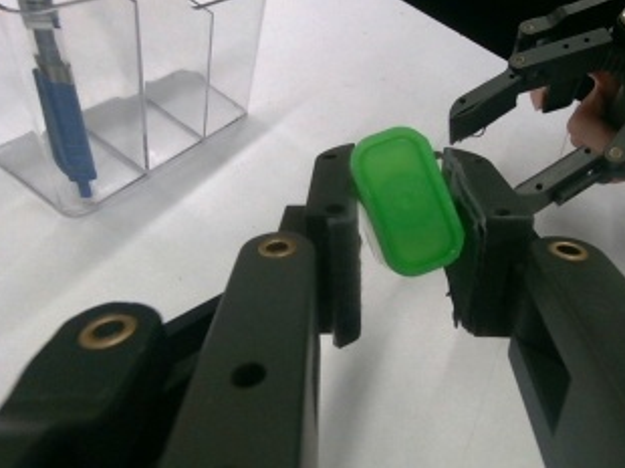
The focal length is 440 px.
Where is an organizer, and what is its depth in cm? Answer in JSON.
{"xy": [103, 69], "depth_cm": 16.8}
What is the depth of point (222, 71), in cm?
23.5
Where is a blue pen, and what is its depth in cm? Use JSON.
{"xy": [53, 71], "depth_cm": 15.2}
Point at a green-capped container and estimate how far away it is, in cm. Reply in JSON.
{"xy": [402, 190], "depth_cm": 9.3}
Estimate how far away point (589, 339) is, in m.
0.060
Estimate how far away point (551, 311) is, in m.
0.071
